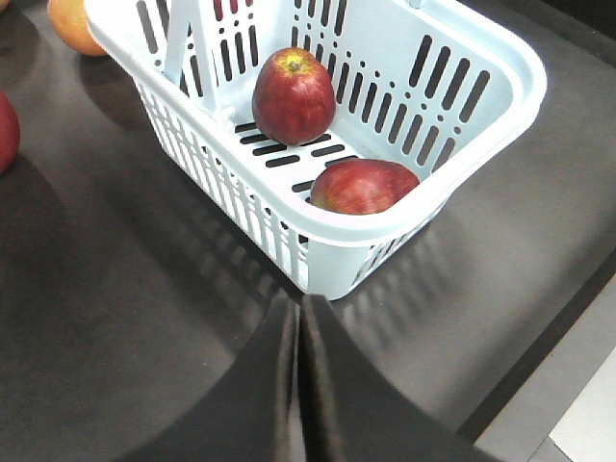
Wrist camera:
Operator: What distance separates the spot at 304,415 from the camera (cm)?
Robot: 10.6 centimeters
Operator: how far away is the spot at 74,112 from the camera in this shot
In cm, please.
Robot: 46.2 centimeters
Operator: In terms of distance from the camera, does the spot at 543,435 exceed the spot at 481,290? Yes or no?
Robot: no
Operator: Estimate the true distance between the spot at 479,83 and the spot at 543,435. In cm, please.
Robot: 22.4 centimeters
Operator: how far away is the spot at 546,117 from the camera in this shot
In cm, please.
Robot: 47.6 centimeters
